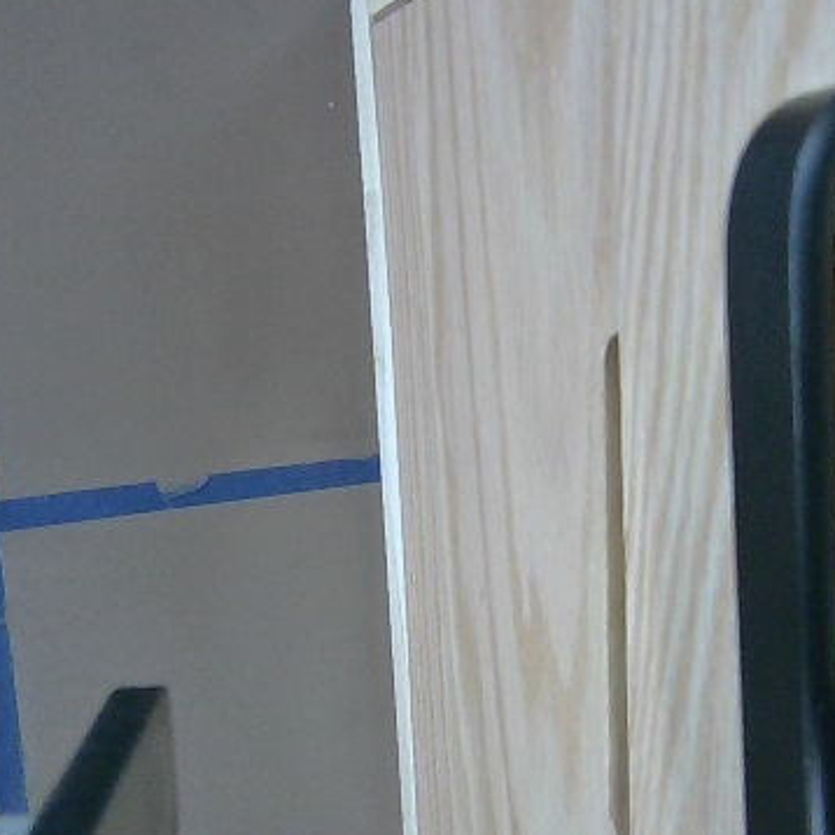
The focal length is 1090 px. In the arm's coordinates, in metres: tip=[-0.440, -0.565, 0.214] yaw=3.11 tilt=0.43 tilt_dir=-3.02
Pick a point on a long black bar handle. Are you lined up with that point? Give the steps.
Long black bar handle: at (796, 481)
Spot straight below the gripper: (195, 491)
Gap right in the image ≈ 0.026 m
Gap up in the image ≈ 0.038 m
Image right, in the arm's axes = (cos(yaw), sin(yaw)) = (cos(3.11), sin(3.11)) = (-1.000, 0.032)
Image up, in the arm's axes = (-sin(yaw), cos(yaw)) = (-0.032, -1.000)
Move = gap right · image right + gap up · image up = 0.026 · (-1.000, 0.032) + 0.038 · (-0.032, -1.000) = (-0.027, -0.037) m
Target = tip + move = (-0.440, -0.565) + (-0.027, -0.037) = (-0.467, -0.602) m
Distance to move = √((-0.027)² + (-0.037)²) = 0.046 m
Lined up (within 0.02 m)? 0.046 ≥ 0.02, so no
